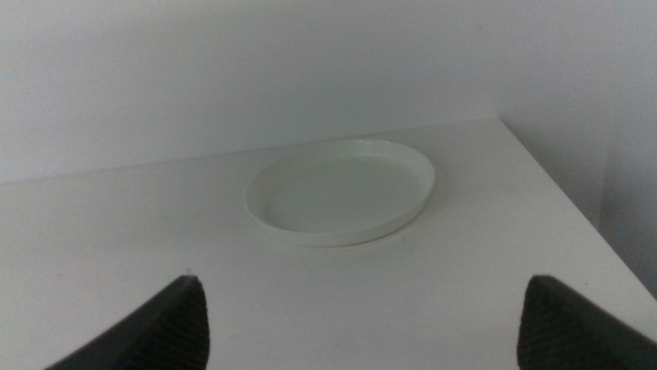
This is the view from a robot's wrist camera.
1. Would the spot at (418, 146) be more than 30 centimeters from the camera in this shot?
Yes.
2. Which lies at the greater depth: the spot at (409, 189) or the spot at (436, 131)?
The spot at (436, 131).
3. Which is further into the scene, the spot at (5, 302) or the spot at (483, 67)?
The spot at (483, 67).
